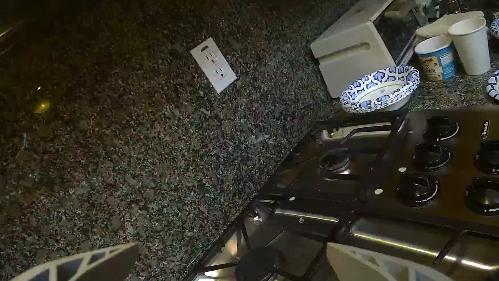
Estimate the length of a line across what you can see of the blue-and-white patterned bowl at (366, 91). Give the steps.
True size ≈ 17.6 cm
Opposite edges: (340, 101), (419, 80)
Apparent size = sqrt((419 - 340)^2 + (101 - 80)^2) = 82 px
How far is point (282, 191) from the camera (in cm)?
58.1
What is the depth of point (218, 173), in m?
0.65
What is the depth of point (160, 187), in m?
0.57
